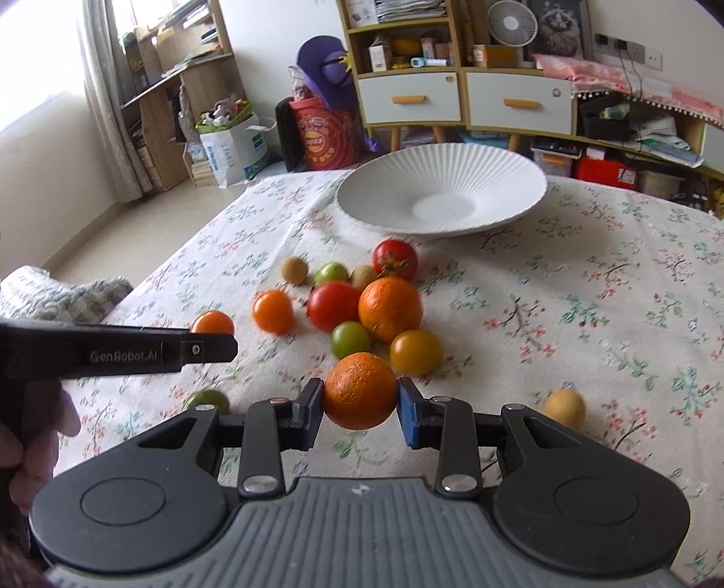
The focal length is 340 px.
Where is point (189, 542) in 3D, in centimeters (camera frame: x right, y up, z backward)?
(-2.6, -3.6, -3.7)

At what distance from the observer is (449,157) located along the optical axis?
14.42 inches

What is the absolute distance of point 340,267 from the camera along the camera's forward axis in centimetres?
25.5

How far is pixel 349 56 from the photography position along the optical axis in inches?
38.84

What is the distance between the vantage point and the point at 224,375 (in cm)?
23.5

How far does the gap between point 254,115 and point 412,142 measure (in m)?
0.816

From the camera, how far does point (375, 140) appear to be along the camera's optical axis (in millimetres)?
1223

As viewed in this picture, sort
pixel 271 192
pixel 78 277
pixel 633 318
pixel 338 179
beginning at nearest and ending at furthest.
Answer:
pixel 633 318
pixel 338 179
pixel 271 192
pixel 78 277

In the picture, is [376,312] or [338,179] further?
[338,179]

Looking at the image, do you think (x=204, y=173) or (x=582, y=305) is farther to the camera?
(x=204, y=173)

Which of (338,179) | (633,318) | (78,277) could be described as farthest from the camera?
(78,277)

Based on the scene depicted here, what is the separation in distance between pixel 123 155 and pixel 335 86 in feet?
4.908

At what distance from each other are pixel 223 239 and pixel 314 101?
3.551 ft

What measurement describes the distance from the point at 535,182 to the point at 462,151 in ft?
0.395

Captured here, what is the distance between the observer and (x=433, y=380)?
199 mm

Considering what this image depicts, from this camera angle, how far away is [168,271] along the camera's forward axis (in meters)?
0.379

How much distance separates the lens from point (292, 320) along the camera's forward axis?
0.254m

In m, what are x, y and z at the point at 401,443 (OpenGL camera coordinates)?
(0.023, -0.075, -0.173)

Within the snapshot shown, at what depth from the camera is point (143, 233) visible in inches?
56.29

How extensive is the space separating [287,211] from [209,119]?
1334mm

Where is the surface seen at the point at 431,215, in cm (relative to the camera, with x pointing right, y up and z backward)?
(7.3, 9.2, -32.4)

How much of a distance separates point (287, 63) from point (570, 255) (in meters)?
1.612

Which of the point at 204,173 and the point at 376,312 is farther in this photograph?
the point at 204,173
